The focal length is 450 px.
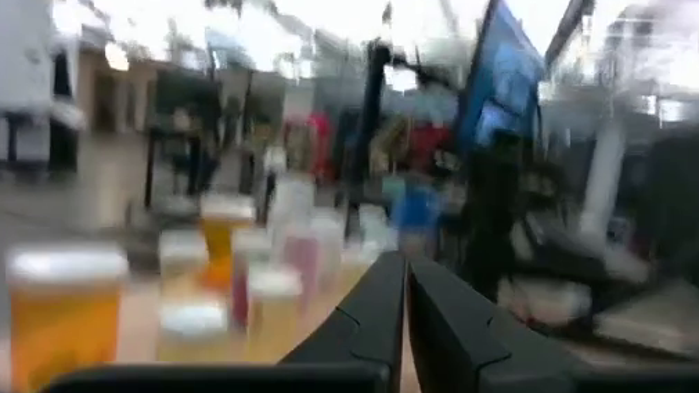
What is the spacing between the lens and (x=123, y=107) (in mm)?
4799

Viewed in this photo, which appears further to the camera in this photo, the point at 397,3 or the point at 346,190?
the point at 397,3

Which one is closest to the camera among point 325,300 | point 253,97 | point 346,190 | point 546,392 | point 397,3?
point 546,392

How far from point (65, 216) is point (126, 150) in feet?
4.06

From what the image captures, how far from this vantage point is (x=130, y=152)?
4.86 meters

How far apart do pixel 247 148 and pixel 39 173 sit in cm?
217.8

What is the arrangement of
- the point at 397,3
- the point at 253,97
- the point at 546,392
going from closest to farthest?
the point at 546,392
the point at 397,3
the point at 253,97

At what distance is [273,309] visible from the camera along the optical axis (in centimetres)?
25.3

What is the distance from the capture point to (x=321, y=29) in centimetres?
423.2

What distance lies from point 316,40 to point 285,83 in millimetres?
501

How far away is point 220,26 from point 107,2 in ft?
3.83

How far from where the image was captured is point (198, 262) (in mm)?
355

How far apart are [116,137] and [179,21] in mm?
1412

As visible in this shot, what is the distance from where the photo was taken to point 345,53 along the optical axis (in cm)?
421.1

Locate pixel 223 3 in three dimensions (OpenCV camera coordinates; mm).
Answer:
(-1224, -1881, 4370)

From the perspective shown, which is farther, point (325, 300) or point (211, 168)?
point (211, 168)

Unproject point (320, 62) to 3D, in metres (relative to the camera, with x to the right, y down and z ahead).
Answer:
(-0.275, -1.277, 4.284)

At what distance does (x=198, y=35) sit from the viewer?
4.50 meters

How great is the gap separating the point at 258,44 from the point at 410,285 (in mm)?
4647

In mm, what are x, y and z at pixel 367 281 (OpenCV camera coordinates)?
(4, 16, 87)

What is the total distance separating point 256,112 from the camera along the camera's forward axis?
14.631 ft

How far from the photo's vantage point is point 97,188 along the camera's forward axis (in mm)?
4775

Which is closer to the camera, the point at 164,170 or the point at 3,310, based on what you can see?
the point at 3,310
